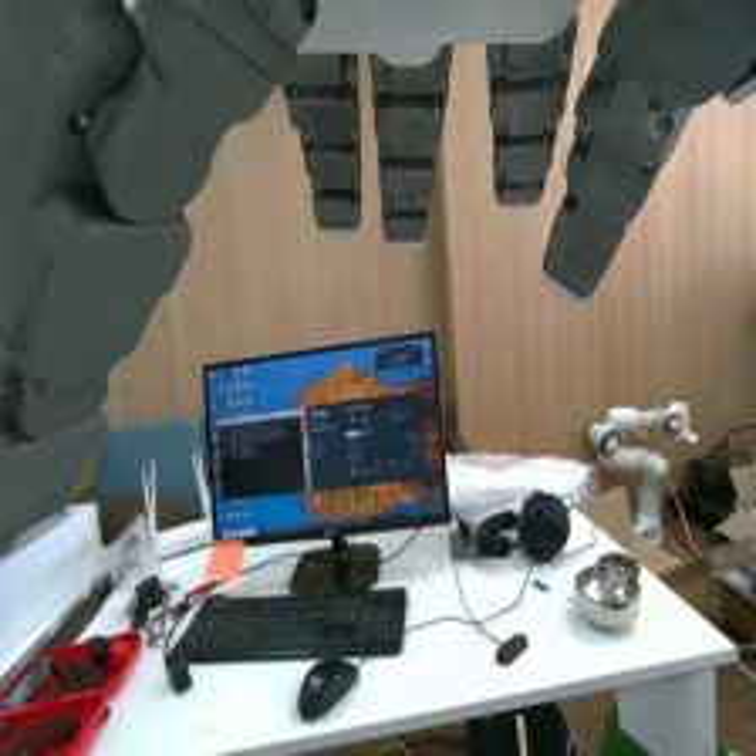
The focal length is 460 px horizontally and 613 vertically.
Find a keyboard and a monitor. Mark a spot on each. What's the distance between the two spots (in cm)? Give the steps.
Keyboard: pixel (359, 622), depth ≈ 88.2 cm
Monitor: pixel (335, 443), depth ≈ 105.6 cm
Offset in the image plane ≈ 24.7 cm
Depth offset = 105.6 − 88.2 = 17.4 cm
Total distance = √(offset in the image plane² + depth offset²) = √(24.7² + 17.4²) = 30.2 cm
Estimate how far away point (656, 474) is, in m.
2.486
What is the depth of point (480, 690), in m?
0.717
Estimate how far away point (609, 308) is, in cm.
267.1
